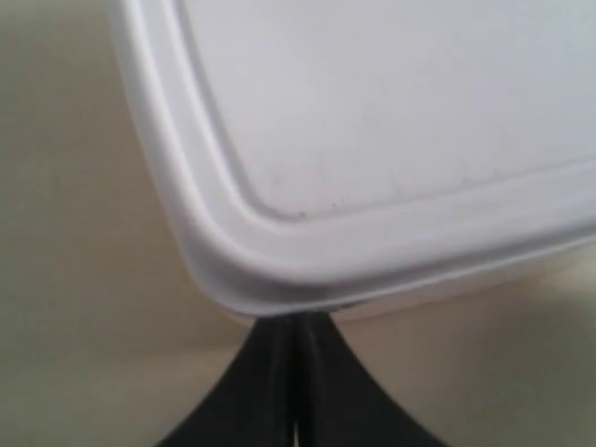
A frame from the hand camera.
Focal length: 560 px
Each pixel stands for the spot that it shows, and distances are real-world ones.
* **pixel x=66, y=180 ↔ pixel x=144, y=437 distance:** 0.080 m
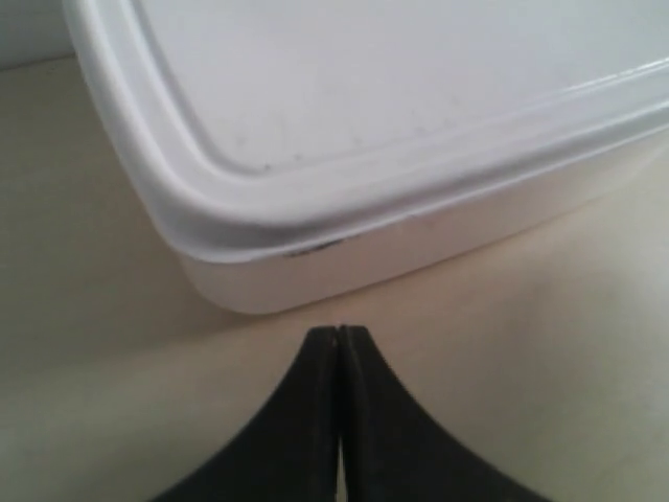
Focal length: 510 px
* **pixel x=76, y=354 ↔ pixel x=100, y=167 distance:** 0.064 m
